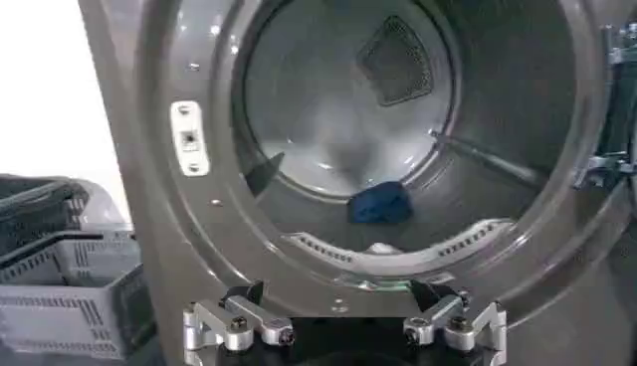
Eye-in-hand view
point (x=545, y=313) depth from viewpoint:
0.221 metres.
